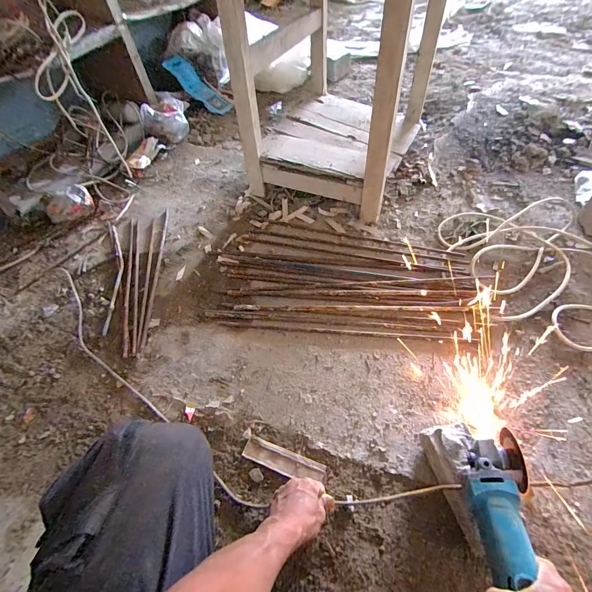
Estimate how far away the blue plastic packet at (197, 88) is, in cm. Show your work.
Opposite edges: (167, 58), (226, 113)
Real span ≈ 38.7 cm
Span in the image = √((226 − 167)² + (113 − 58)²) = 81 px
Focal length ≈ 330 px
Depth = focal length × real span ÷ span in the image = 330 × 38.7 ÷ 81 = 157.7 cm
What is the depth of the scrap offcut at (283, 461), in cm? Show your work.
Opposite edges: (245, 445), (324, 479)
Real span ≈ 16.5 cm
Span in the image = √((324 − 245)² + (479 − 445)²) = 86 px
Depth = focal length × real span ÷ span in the image = 330 × 16.5 ÷ 86 = 63.3 cm
